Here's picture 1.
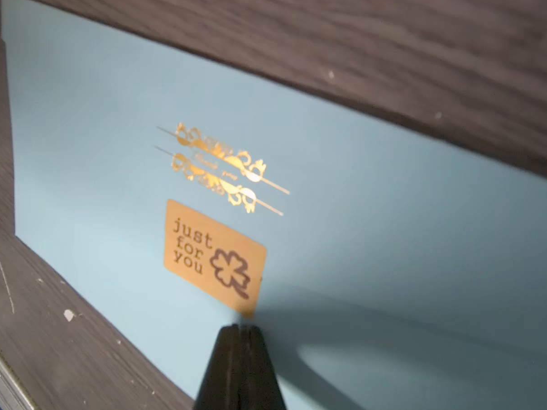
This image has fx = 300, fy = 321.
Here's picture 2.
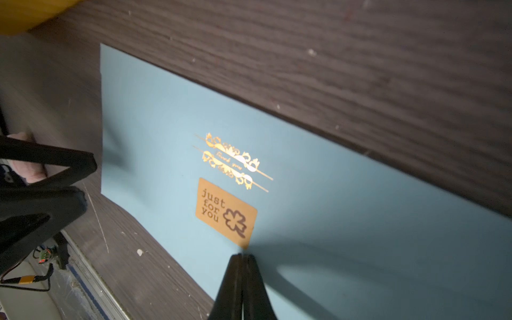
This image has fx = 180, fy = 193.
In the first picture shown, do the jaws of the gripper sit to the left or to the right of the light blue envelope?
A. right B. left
B.
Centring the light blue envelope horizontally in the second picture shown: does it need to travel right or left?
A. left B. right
A.
